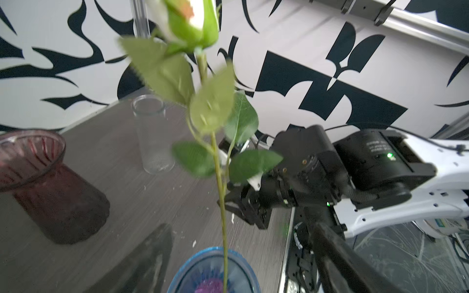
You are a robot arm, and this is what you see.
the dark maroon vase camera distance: 28 centimeters
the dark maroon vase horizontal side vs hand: Left
